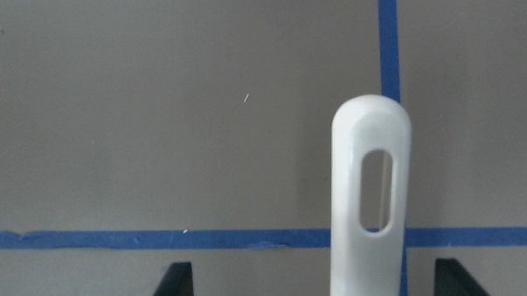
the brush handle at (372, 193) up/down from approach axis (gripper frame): 1.7 cm up.
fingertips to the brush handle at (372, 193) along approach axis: 5.2 cm.
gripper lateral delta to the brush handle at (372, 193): 3.5 cm to the right.
